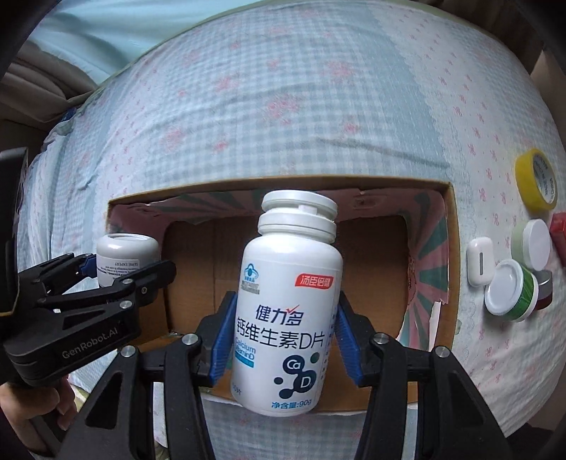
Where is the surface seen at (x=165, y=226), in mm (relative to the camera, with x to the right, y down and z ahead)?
(-152, -19, 249)

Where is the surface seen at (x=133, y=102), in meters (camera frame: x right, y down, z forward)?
(-0.322, -0.300, 0.308)

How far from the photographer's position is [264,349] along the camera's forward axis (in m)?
0.082

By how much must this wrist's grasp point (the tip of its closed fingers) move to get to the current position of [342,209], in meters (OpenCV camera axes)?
(0.048, -0.063, 0.043)

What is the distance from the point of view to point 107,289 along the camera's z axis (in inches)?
3.57

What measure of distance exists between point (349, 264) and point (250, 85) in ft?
0.891

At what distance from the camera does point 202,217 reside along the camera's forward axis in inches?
8.91

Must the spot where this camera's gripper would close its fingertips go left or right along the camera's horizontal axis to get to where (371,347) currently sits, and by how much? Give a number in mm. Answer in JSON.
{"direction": "right", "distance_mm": 33}

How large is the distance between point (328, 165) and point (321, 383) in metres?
0.207

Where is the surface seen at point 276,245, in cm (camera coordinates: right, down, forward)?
(-0.3, 0.1, 8.6)

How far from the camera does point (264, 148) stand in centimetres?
23.9

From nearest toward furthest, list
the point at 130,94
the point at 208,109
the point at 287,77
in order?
1. the point at 287,77
2. the point at 208,109
3. the point at 130,94

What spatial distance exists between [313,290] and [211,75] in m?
0.369

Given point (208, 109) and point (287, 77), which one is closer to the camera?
point (287, 77)

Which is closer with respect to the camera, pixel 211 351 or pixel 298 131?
pixel 211 351

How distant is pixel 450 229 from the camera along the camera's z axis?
0.372 feet

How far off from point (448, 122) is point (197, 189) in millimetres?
305

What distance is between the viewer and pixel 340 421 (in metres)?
0.202

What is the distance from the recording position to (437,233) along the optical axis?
0.133 meters

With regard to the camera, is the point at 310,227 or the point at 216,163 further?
the point at 216,163

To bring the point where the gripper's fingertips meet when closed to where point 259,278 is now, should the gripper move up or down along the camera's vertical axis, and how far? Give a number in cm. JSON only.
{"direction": "up", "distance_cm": 2.2}

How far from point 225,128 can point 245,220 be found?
0.133m

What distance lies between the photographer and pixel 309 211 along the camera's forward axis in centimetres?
9.1

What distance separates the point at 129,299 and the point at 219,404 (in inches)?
9.79

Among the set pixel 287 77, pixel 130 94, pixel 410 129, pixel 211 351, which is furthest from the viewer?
pixel 130 94

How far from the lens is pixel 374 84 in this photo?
211 millimetres

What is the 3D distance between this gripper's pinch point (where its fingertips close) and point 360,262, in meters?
0.113
